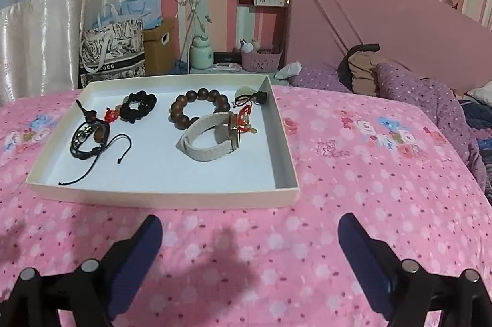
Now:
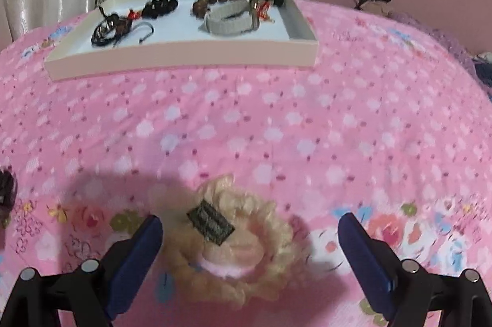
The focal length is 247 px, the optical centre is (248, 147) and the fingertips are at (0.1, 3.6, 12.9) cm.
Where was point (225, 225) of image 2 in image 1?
out of view
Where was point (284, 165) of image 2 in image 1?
out of view
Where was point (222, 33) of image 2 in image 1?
[200, 159]
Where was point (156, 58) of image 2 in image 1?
[136, 200]
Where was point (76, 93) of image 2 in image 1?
[63, 224]
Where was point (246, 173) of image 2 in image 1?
out of view
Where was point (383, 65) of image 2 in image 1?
[366, 189]
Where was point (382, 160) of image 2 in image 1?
[347, 310]
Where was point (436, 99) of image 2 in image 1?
[417, 220]
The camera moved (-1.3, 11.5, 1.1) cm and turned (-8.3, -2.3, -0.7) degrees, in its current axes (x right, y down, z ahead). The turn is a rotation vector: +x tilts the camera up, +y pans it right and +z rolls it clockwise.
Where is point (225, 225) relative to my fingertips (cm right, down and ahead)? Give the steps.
In image 1: out of view, so can't triangulate
Depth ≈ 12.9 cm
Right of the camera ≈ -1.3 cm
Down from the camera ≈ 4.3 cm
Offset = (right, down, depth) − fingertips = (-1.3, 4.3, 12.9) − (0.1, 3.6, 12.9) = (-1.4, 0.7, 0.0) cm
If I closed now, would that point be between the fingertips? yes
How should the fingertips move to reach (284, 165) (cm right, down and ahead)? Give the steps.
In image 1: out of view, so can't triangulate
Depth ≈ 17.7 cm
Right of the camera = (x − centre x) × depth / focal length = (284 − 248) × 17.7 / 247 = 2.6 cm
Down from the camera = (y − centre y) × depth / focal length = (165 − 147) × 17.7 / 247 = 1.3 cm
Offset = (right, down, depth) − fingertips = (2.6, 1.3, 17.7) − (0.1, 3.6, 12.9) = (2.5, -2.3, 4.8) cm
If I closed now, would that point be between the fingertips? no
